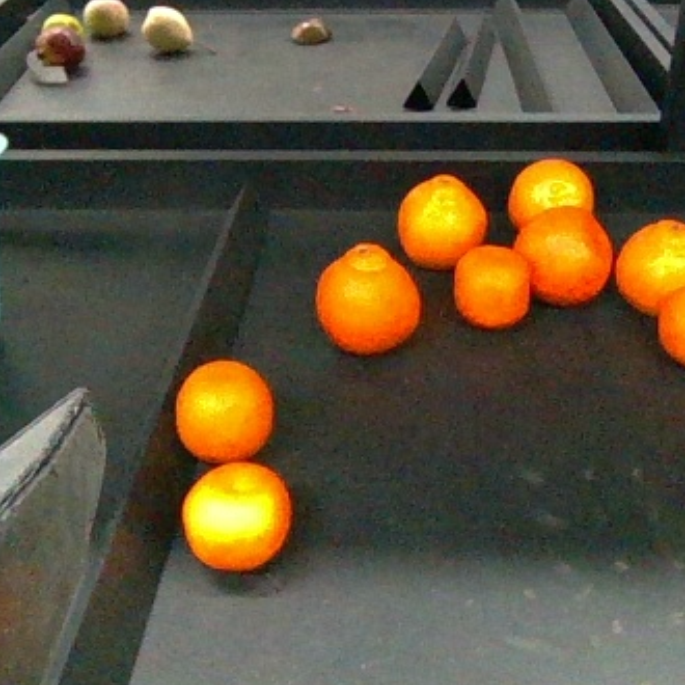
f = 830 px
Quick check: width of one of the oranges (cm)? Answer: About 9.6 cm
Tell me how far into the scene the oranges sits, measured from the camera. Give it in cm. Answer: About 74.4 cm
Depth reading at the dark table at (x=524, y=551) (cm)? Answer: About 58.9 cm
